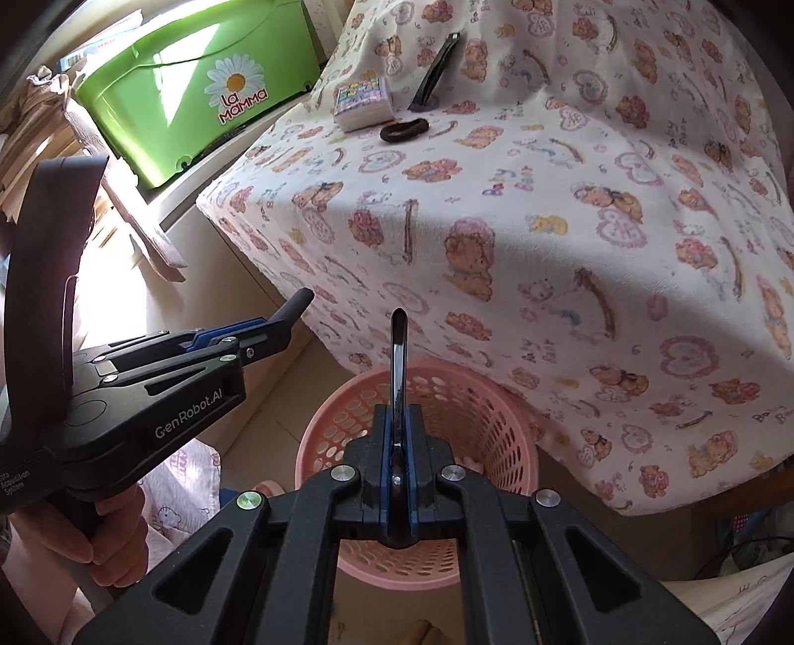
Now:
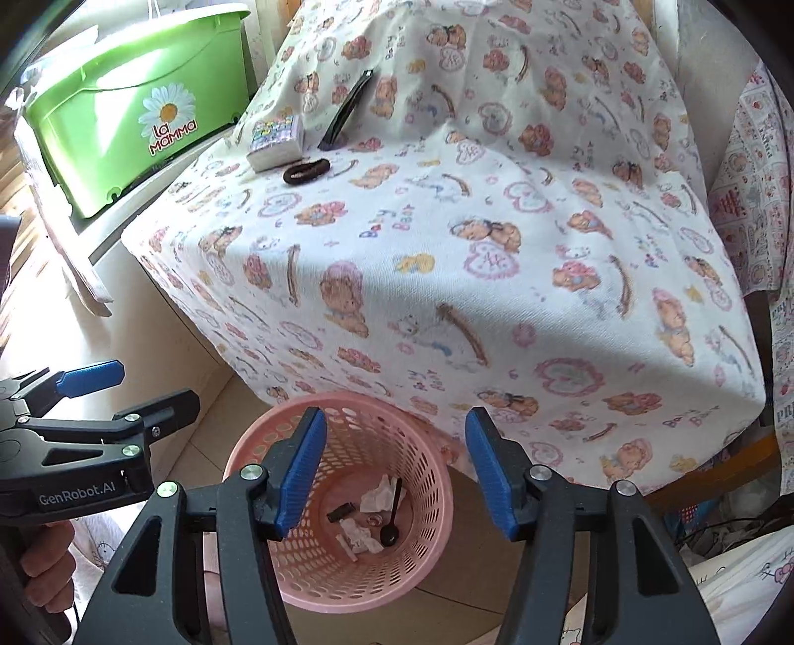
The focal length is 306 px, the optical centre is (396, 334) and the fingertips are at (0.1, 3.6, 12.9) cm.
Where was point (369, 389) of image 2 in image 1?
[468, 358]
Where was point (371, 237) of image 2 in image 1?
[495, 196]
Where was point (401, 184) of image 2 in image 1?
[511, 146]
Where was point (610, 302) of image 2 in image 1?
[727, 283]
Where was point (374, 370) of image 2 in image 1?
[483, 338]
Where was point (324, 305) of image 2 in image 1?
[446, 263]
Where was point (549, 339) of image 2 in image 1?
[680, 315]
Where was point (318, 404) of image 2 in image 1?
[407, 372]
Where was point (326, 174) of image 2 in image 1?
[426, 134]
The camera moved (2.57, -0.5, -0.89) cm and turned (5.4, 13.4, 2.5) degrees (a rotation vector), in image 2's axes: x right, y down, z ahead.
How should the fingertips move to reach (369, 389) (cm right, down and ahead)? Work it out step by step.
Same point in image 1: (468, 358)
Lens distortion: small
With the camera's turn undone = (468, 358) rotated by (-5.4, -13.4, -2.5) degrees = (397, 385)
Shift in x = 397 - 369 = 28 px
Pixels from centre = 397 - 396 = 1 px
Depth = (focal length * move right - pixels from centre * move ahead) / shift = (306 * 2.57 - 1 * (-0.89)) / 28 = (786.42 - (-0.89)) / 28 = 787.31 / 28 = 28.1 cm
Right of the camera ≈ -2.5 cm
Down from the camera ≈ 5.2 cm
From the fingertips = (right, down, depth) - fingertips = (-2.5, 5.2, 28.1) - (0.1, 3.6, 12.9) = (-2.6, 1.6, 15.2) cm
Between the fingers? no
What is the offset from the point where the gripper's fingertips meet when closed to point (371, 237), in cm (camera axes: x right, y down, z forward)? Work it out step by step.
Same point in image 1: (495, 196)
Lens distortion: too large to triangulate
Estimated depth ≈ 15.1 cm
Right of the camera = (x - centre x) * depth / focal length = (371 - 396) * 15.1 / 306 = -1.2 cm
Down from the camera = (y - centre y) * depth / focal length = (237 - 334) * 15.1 / 306 = -4.8 cm
From the fingertips = (right, down, depth) - fingertips = (-1.2, -4.8, 15.1) - (0.1, 3.6, 12.9) = (-1.3, -8.4, 2.2) cm
Between the fingers? no
